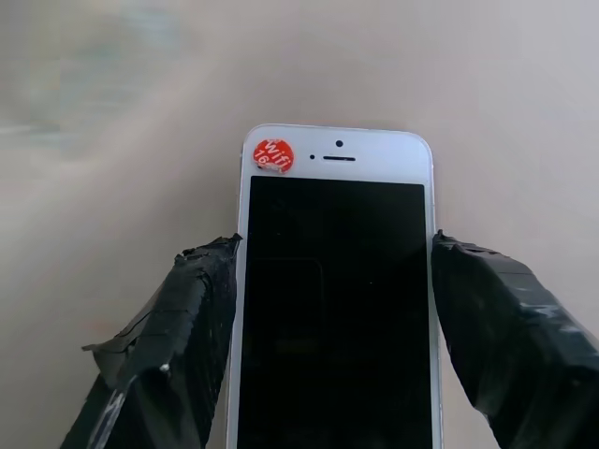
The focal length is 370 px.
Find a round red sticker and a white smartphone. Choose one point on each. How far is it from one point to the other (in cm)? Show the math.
Round red sticker: at (273, 153), depth ≈ 10.8 cm
White smartphone: at (335, 340), depth ≈ 9.6 cm
Offset across the image ≈ 5.4 cm
Depth offset = 10.8 - 9.6 = 1.2 cm
Total distance = √(offset across the image² + depth offset²) = √(5.4² + 1.2²) = 5.5 cm
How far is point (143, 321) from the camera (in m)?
0.062
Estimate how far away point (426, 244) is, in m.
0.103
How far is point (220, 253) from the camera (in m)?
0.088
